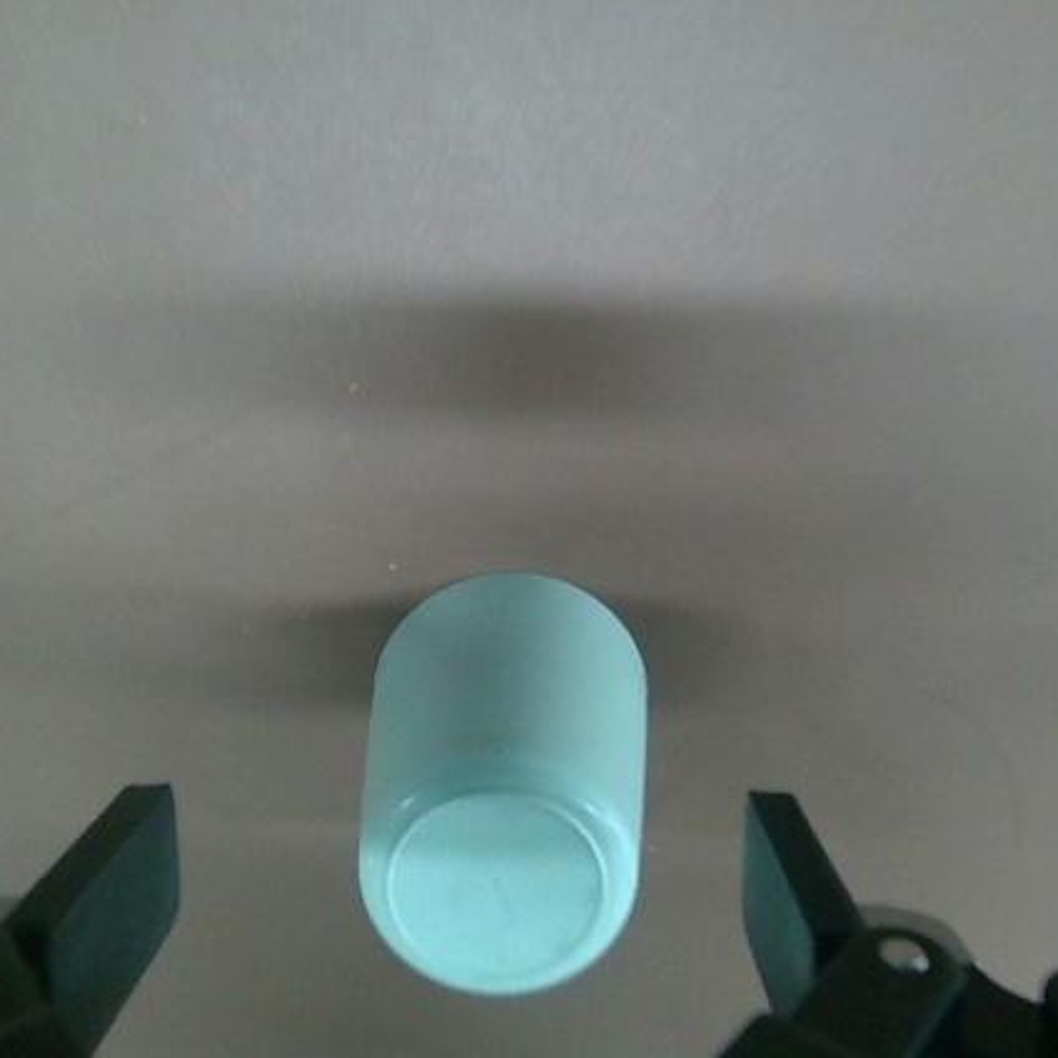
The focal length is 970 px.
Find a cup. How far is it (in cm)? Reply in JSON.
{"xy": [502, 789], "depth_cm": 17.9}
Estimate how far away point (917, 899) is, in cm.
28.3
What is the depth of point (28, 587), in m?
0.262
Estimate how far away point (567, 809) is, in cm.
18.0
